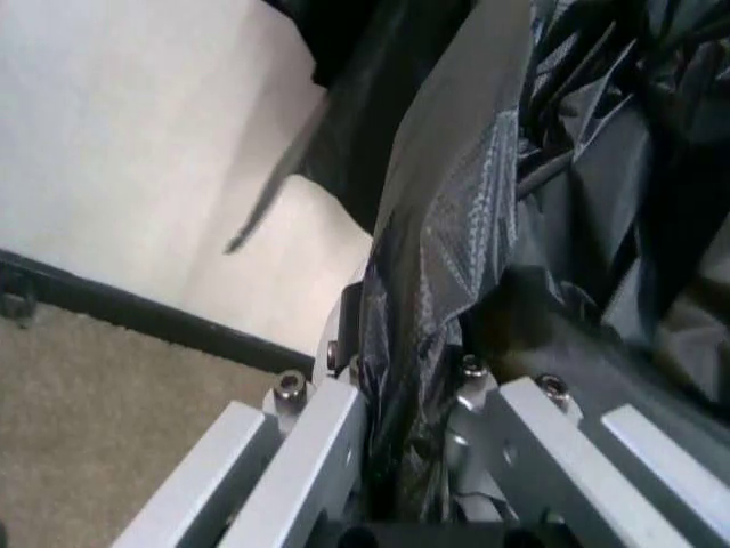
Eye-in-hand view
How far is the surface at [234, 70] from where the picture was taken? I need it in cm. 34.8 cm
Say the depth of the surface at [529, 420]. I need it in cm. 7.5 cm
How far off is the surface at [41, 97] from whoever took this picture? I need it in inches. 13.0 in
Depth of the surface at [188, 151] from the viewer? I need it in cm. 38.7 cm
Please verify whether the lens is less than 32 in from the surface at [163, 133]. Yep
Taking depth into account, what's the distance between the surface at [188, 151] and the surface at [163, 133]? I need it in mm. 26 mm
